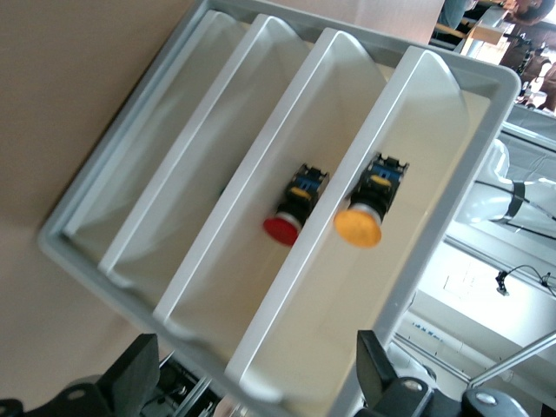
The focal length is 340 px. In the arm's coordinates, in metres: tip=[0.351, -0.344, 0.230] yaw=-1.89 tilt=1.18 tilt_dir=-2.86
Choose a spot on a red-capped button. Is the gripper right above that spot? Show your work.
Red-capped button: at (282, 227)
Going straight down, the gripper lands at: (2, 149)
Offset right in the image ≈ 0.107 m
Offset up in the image ≈ -0.090 m
Image right, in the arm's axes = (cos(yaw), sin(yaw)) = (cos(-1.89), sin(-1.89)) = (-0.314, -0.949)
Image up, in the arm's axes = (-sin(yaw), cos(yaw)) = (0.949, -0.314)
Move = offset right × image right + offset up × image up = 0.107 × (-0.314, -0.949) + (-0.090) × (0.949, -0.314) = (-0.119, -0.073) m
Goal = tip + move = (0.351, -0.344) + (-0.119, -0.073) = (0.232, -0.417) m
Length of the move = √((-0.119)² + (-0.073)²) = 0.140 m
Lined up (within 0.02 m)? 0.140 ≥ 0.02, so no
